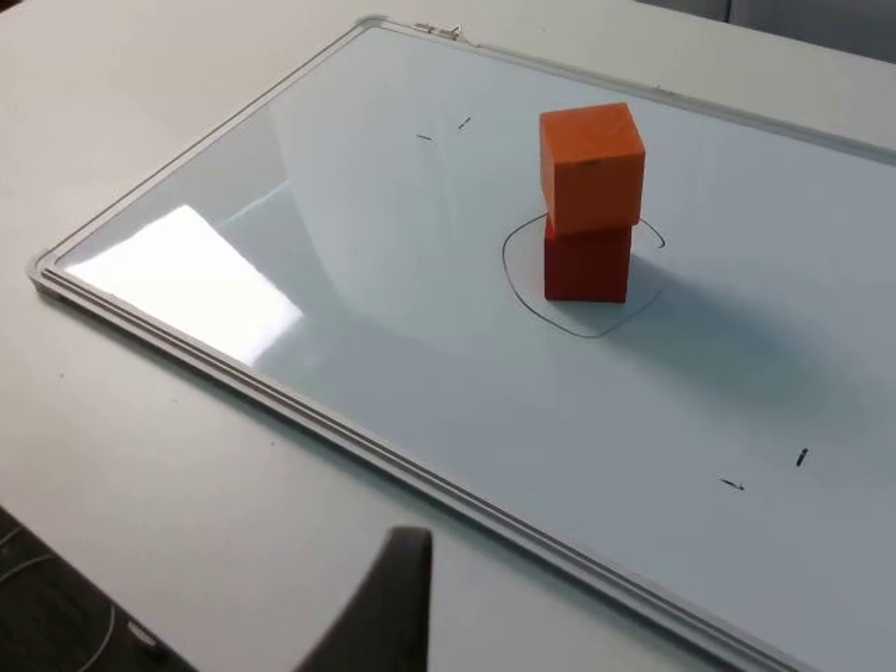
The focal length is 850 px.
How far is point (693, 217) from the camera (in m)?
0.565
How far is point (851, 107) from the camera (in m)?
0.645
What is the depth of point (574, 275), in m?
0.503
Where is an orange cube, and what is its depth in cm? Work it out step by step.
Location: (592, 147)
Opposite edges: (585, 108), (601, 228)
Span in the image = √((601 − 585)² + (228 − 108)²) = 121 px
Real span ≈ 6.7 cm
Distance = focal length × real span / span in the image = 850 × 6.7 / 121 = 47.1 cm
